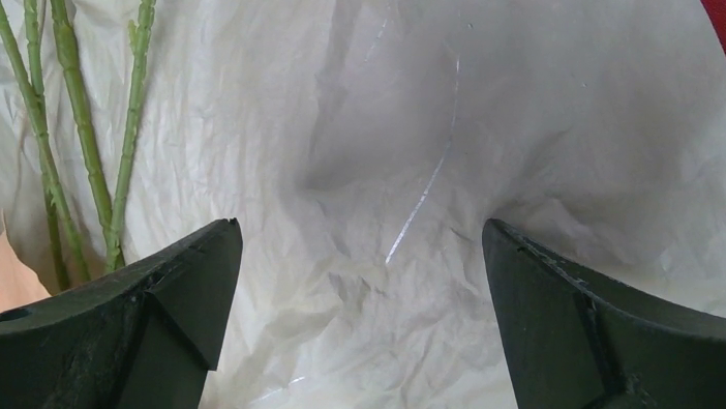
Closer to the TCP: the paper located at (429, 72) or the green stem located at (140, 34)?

Go with the paper.

